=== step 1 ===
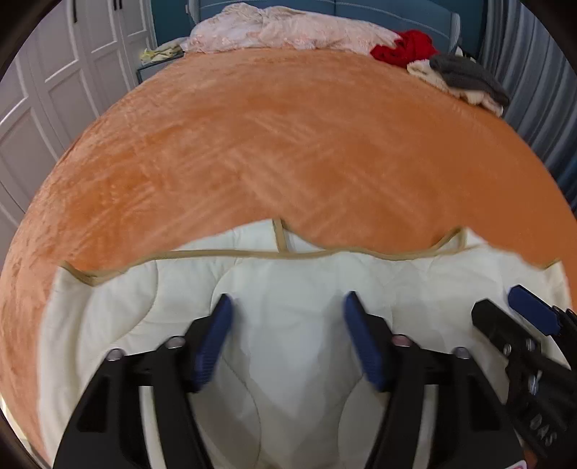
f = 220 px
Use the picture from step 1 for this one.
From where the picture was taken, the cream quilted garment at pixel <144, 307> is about 12.7 cm away.
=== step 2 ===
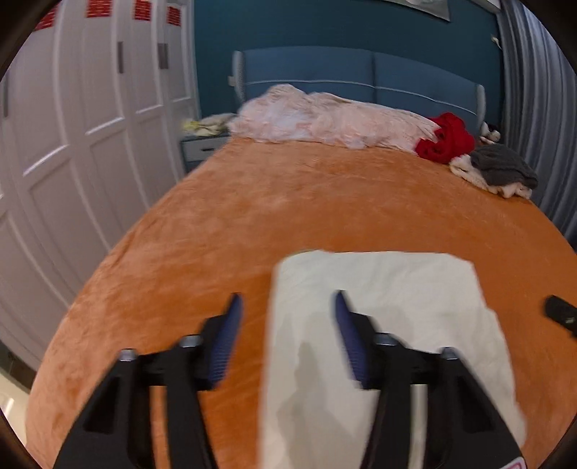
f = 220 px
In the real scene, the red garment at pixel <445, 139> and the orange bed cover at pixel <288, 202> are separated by 101.1 cm, point to point.
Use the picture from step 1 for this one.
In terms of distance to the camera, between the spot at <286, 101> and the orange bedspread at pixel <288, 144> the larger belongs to the spot at <286, 101>.
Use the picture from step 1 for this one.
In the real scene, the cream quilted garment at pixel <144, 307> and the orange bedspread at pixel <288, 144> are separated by 24.8 cm, point to point.
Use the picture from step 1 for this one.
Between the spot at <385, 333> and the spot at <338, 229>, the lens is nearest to the spot at <385, 333>.
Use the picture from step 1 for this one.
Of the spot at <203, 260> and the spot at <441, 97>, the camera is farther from the spot at <441, 97>.
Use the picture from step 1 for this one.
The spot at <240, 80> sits 44.0 cm from the camera.
